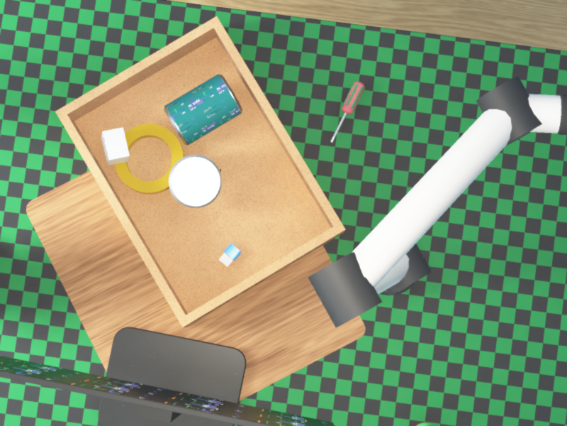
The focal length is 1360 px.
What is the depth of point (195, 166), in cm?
215.6
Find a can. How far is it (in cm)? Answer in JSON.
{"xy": [195, 181], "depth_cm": 215.7}
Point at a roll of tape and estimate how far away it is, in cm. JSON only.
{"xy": [142, 134], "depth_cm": 221.1}
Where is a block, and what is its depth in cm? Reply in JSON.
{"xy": [115, 146], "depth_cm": 216.1}
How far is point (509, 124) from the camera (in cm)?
197.6
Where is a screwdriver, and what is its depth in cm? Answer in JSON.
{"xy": [350, 103], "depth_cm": 222.2}
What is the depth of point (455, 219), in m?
2.224
